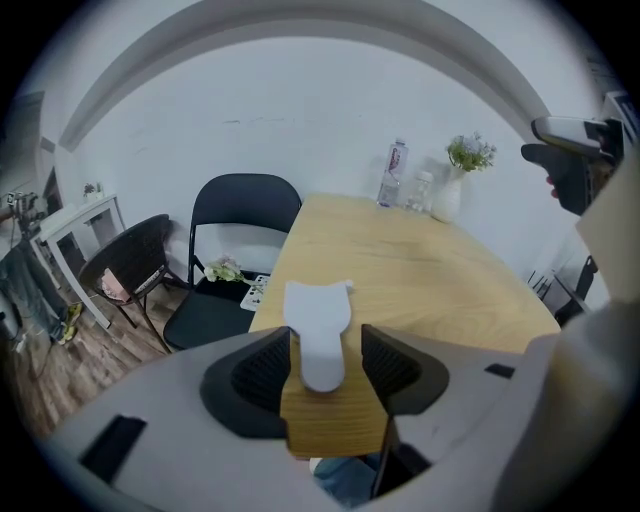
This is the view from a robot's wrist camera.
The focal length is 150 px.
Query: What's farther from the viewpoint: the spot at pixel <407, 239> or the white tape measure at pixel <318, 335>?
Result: the spot at pixel <407, 239>
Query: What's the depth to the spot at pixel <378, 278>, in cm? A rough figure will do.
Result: around 19 centimeters
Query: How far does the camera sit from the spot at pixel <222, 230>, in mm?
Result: around 636 millimeters
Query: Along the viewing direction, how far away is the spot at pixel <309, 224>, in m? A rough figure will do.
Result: around 0.30 meters
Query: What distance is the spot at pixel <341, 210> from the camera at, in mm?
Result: around 392 millimeters
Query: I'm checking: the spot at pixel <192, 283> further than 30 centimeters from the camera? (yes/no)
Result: yes
